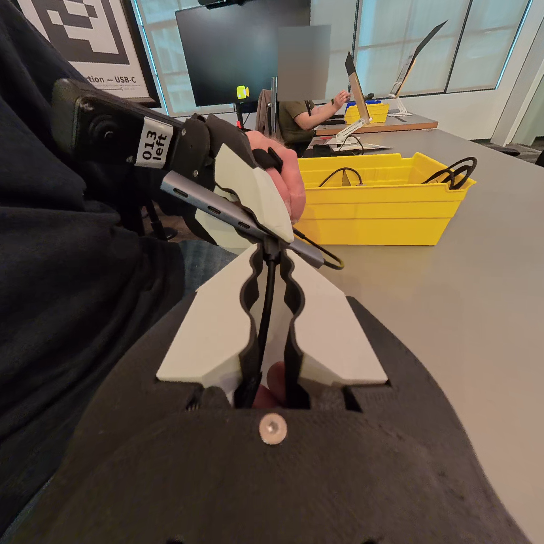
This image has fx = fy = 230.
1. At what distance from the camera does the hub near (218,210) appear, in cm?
14 cm or so.
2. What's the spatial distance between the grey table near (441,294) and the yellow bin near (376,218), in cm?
I get 14 cm.
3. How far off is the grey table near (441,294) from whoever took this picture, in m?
I'd estimate 0.28 m.
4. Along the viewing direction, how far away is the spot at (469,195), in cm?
About 53 cm.
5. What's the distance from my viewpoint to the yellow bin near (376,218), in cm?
The depth is 35 cm.
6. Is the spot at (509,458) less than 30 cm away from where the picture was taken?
Yep
